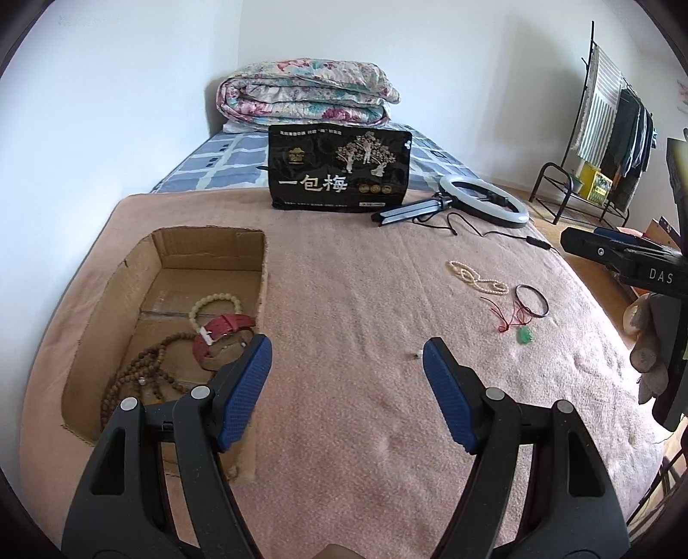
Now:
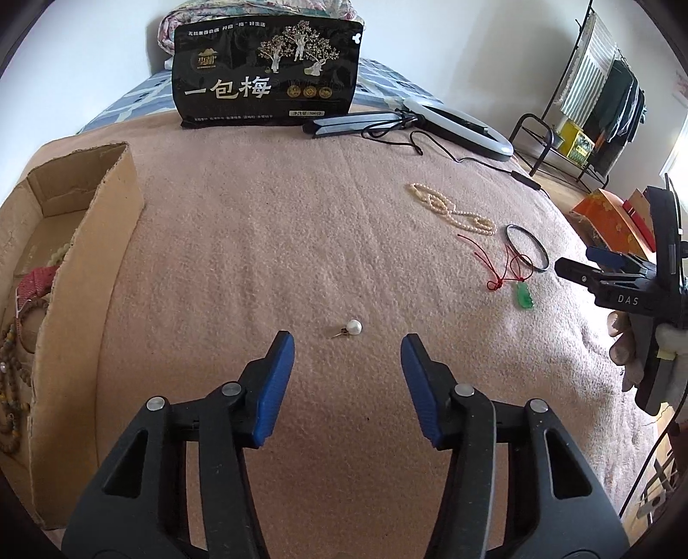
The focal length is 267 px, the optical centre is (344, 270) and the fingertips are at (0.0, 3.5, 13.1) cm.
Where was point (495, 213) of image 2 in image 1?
[509, 277]
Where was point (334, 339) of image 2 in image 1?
[410, 361]
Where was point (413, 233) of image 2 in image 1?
[452, 298]
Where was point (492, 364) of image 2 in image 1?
[500, 376]
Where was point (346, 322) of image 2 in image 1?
[416, 351]
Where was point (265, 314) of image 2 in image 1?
[372, 347]
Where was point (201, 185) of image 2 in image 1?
[309, 263]
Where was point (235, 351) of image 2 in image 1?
[357, 367]
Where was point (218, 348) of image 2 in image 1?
[347, 366]
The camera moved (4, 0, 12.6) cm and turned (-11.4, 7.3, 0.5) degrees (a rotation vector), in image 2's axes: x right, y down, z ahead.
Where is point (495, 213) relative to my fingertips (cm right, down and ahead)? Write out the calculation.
In image 1: (509, 277)
Lens distortion: too large to triangulate
Estimated depth ≈ 27.6 cm
Right of the camera ≈ 18.0 cm
Down from the camera ≈ -6.8 cm
From the fingertips = (right, down, depth) - fingertips = (18.0, -6.8, 27.6) - (0.0, 3.5, 13.1) = (18.0, -10.3, 14.5) cm
Is that point where the fingertips would close? no
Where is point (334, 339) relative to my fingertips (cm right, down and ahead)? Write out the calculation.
In image 1: (410, 361)
Lens distortion: too large to triangulate
Estimated depth ≈ 14.8 cm
Right of the camera = (x - centre x) · depth / focal length = (334 - 344) · 14.8 / 267 = -0.6 cm
Down from the camera = (y - centre y) · depth / focal length = (339 - 270) · 14.8 / 267 = 3.8 cm
From the fingertips = (right, down, depth) - fingertips = (-0.6, 3.8, 14.8) - (0.0, 3.5, 13.1) = (-0.6, 0.3, 1.7) cm
Is that point where the fingertips would close? no
